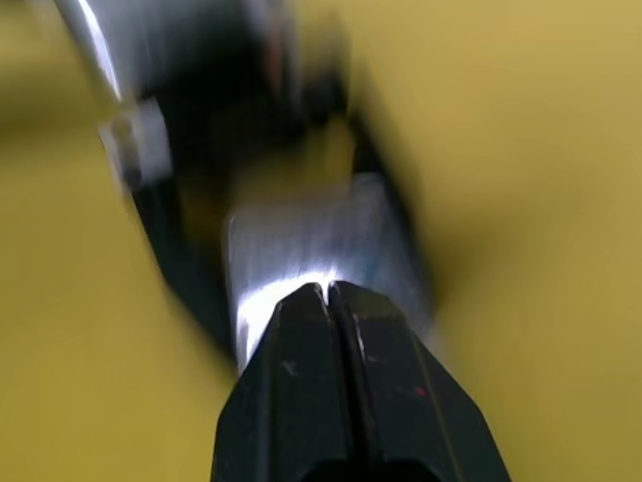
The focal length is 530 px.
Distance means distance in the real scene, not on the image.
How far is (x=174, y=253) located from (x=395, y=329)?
8.8 cm

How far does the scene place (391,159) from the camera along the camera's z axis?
0.16m

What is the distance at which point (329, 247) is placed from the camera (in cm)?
14.3

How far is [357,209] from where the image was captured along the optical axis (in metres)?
0.15

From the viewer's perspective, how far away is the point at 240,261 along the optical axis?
0.470ft

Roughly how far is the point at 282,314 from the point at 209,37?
0.201 feet

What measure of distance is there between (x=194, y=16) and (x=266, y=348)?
67 millimetres

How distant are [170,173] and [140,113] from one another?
0.060 feet

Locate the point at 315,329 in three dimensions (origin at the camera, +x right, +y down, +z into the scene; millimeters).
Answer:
(-1, 12, 74)

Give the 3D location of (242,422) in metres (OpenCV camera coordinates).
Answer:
(-0.009, 0.021, 0.061)

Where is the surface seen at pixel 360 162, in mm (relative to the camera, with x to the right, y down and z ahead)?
(12, -23, 158)

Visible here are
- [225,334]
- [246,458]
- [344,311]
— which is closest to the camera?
[246,458]

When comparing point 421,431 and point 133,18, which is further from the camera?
point 133,18

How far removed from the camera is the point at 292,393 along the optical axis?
0.06m

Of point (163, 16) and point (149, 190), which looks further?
point (149, 190)

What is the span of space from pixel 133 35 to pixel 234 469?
0.260 ft

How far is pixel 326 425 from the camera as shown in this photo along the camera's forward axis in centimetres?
6.0

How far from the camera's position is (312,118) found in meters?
0.17

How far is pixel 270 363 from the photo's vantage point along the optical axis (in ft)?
0.22

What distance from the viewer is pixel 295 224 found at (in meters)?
0.15

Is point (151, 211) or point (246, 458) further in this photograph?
point (151, 211)

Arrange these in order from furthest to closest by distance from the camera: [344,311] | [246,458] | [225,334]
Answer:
[225,334] > [344,311] > [246,458]

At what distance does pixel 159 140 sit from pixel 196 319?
5.3 cm
